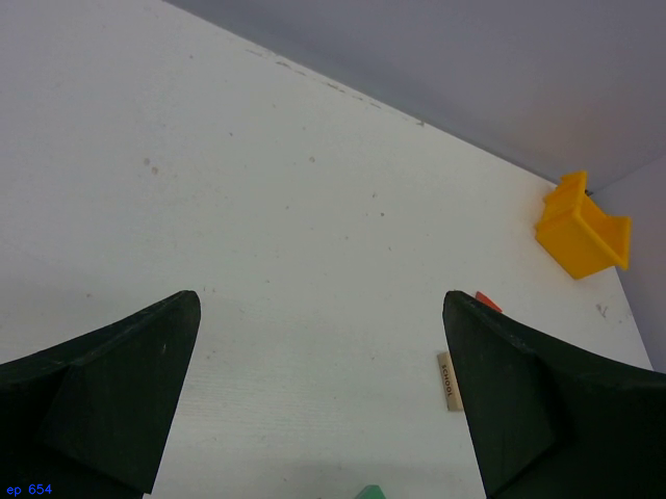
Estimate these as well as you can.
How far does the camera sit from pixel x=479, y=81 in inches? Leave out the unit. 24.6
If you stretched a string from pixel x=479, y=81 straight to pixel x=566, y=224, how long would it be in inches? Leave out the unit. 10.1
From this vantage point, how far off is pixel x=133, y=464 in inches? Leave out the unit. 4.1
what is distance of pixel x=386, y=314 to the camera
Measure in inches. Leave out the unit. 17.3
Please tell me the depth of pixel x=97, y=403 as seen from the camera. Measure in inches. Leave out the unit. 3.5
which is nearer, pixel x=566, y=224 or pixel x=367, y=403 pixel x=367, y=403
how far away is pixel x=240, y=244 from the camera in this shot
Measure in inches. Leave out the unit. 15.4
